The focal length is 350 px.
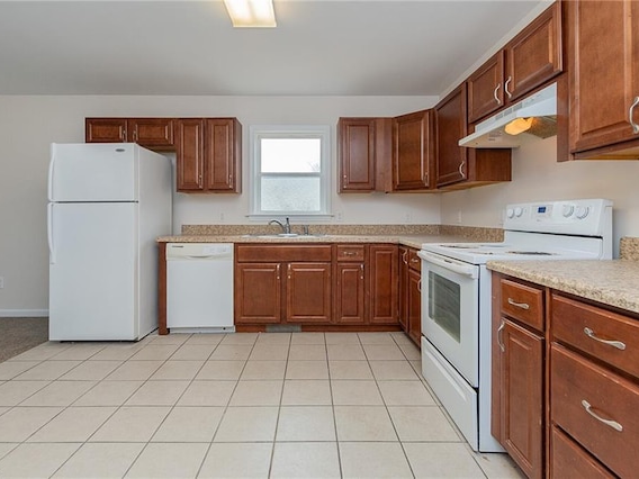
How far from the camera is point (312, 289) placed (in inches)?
131

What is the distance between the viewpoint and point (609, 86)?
1339mm

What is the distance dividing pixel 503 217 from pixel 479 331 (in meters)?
1.33

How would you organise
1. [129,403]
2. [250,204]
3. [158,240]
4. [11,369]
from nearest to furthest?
1. [129,403]
2. [11,369]
3. [158,240]
4. [250,204]

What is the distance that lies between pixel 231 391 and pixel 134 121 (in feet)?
9.17

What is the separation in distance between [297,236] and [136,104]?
2.32m

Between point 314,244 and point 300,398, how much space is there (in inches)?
60.0

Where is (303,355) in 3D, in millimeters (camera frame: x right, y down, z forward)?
(-130, 909, 2761)

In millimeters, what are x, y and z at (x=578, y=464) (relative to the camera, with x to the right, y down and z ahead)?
(781, 681, 1089)

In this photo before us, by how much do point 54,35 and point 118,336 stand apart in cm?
241

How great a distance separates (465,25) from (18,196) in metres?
4.64

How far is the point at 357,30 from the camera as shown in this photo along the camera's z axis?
8.45 ft

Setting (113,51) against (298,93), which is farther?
(298,93)

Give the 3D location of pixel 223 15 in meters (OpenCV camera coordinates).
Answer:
(-0.65, -1.52, 2.38)

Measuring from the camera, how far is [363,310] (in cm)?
335

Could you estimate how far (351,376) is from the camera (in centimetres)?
240

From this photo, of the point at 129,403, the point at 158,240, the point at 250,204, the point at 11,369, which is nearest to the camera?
the point at 129,403

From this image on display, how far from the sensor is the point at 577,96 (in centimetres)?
150

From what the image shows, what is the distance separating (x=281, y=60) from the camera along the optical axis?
302 cm

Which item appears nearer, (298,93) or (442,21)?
(442,21)

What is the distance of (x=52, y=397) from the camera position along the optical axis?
6.80ft

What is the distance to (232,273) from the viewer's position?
3.29 meters

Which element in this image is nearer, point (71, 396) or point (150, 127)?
point (71, 396)
